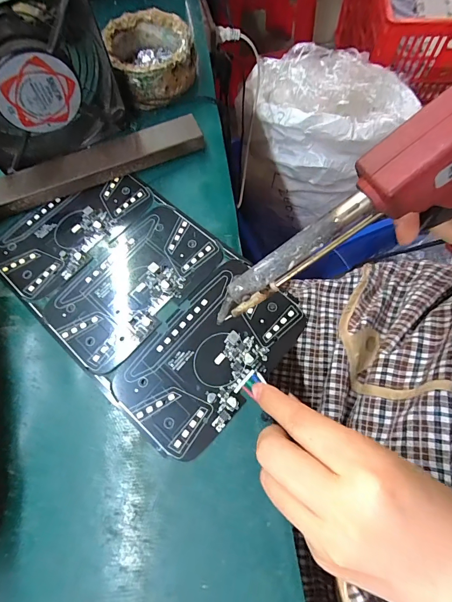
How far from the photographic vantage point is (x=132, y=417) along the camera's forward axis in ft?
0.751

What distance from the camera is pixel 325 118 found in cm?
62.8

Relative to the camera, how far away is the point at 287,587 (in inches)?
7.74

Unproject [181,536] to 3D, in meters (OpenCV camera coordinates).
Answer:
(-0.027, 0.137, 0.207)

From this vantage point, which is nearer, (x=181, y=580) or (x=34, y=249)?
(x=181, y=580)

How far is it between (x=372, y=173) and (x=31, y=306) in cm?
24.2

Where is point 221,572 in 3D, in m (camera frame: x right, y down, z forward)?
(-0.003, 0.151, 0.200)

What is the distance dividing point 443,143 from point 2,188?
0.305m

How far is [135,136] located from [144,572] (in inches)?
12.31

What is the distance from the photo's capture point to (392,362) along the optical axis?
0.995 ft

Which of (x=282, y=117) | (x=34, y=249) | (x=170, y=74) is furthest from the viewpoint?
(x=282, y=117)

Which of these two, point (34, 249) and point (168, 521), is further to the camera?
point (34, 249)

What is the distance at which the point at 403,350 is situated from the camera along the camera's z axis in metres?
0.305

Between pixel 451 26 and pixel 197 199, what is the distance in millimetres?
1061

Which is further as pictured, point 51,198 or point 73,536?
point 51,198

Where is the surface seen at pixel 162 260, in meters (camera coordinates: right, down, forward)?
(-0.050, -0.032, 0.266)

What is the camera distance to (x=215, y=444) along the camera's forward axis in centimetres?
22.2

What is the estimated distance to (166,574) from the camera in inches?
7.92

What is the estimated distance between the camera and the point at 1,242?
27.7 cm

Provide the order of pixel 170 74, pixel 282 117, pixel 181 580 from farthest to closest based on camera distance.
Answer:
1. pixel 282 117
2. pixel 170 74
3. pixel 181 580

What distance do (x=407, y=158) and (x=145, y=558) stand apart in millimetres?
249

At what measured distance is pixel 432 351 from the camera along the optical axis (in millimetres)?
300

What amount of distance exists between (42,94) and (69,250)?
4.61 inches
